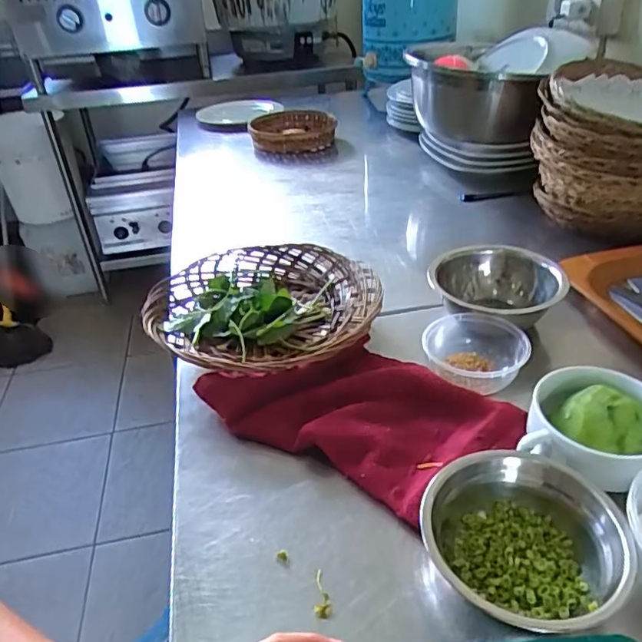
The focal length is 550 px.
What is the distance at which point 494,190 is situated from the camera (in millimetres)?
951

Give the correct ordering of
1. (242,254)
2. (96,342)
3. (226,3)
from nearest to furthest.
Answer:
(242,254) < (226,3) < (96,342)

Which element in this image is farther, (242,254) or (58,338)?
(58,338)

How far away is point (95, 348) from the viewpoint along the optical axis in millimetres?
2051

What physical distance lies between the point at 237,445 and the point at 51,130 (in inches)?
77.64

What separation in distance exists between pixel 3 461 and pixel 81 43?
1.36 meters

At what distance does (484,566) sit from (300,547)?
5.06 inches

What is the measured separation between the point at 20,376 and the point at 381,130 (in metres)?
1.55

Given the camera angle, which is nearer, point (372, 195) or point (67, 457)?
point (372, 195)

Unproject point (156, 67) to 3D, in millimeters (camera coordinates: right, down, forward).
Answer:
(-624, -962, 2083)

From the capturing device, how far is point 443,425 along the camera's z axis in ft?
1.57

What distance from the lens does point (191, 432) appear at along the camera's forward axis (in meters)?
0.51

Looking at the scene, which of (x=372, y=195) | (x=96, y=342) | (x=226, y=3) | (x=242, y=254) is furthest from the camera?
(x=96, y=342)

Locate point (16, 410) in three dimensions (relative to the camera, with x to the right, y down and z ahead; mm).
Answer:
(-1037, 305, 1872)

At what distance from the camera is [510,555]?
37.0cm

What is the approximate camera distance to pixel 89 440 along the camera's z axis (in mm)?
1651

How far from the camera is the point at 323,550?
397 mm

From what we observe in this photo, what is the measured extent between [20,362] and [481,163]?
5.938 feet

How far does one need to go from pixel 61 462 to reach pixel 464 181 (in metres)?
1.37

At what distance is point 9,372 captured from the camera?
79.34 inches

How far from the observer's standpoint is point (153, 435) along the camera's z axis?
5.382 ft

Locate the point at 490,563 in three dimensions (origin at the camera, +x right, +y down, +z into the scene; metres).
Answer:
(0.114, 0.163, 0.370)
